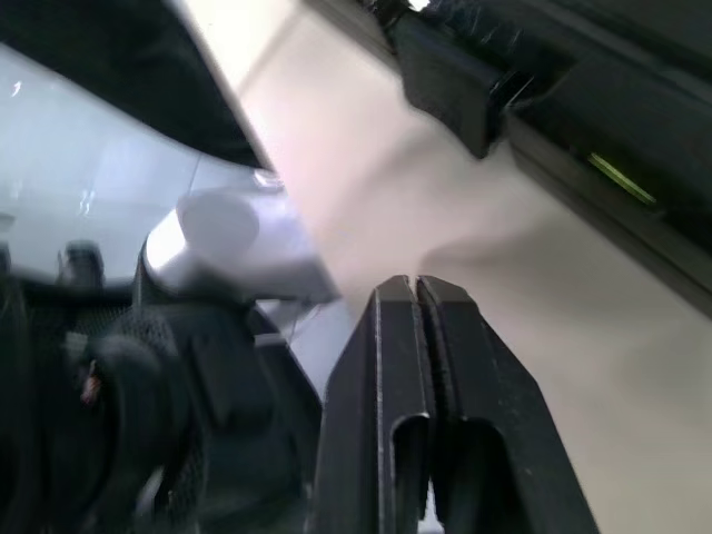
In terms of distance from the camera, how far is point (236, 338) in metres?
0.266

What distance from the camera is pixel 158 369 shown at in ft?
0.679

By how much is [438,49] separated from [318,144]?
7.2 centimetres

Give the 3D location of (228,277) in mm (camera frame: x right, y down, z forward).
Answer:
(-85, 7, 305)

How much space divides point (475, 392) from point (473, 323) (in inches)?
0.52

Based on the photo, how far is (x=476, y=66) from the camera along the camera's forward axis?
8.5 centimetres

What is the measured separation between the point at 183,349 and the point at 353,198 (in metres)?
0.139

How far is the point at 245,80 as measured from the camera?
0.640ft

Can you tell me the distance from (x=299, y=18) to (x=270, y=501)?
8.40 inches

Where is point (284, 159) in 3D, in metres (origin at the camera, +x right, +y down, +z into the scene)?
(-0.025, -0.041, 0.166)

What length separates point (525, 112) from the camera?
3.28 inches

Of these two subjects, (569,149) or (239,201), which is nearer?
(569,149)

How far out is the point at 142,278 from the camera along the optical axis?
0.314 meters

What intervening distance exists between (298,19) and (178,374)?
16.9 centimetres

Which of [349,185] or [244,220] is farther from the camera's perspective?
[244,220]

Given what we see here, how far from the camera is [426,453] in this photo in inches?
2.39

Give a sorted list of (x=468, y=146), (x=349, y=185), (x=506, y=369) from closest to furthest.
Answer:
(x=506, y=369) < (x=468, y=146) < (x=349, y=185)

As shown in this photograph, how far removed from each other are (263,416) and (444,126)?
0.576ft

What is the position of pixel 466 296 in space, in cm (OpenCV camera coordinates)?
(2.0, 0.5, 7.7)

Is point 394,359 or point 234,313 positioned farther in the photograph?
point 234,313

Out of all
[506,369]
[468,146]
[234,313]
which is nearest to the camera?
[506,369]

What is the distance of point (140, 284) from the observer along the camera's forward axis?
311 mm

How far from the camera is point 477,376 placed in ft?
0.205
